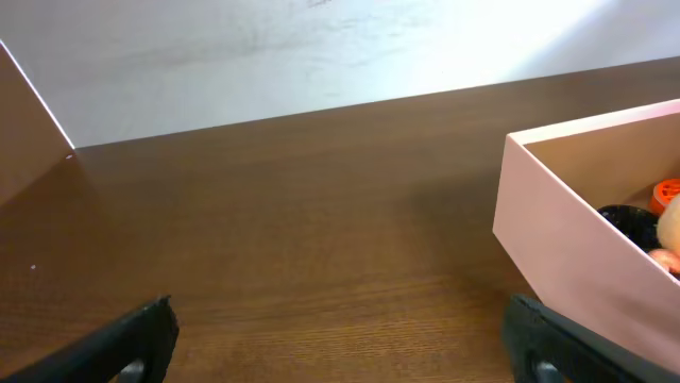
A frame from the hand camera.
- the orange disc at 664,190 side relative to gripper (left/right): Right
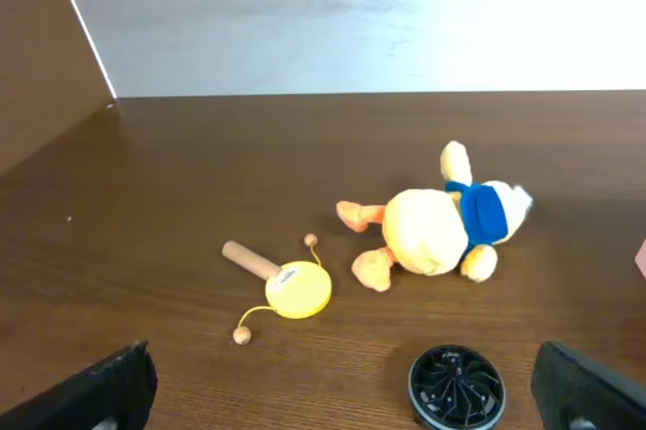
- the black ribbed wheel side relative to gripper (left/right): Right
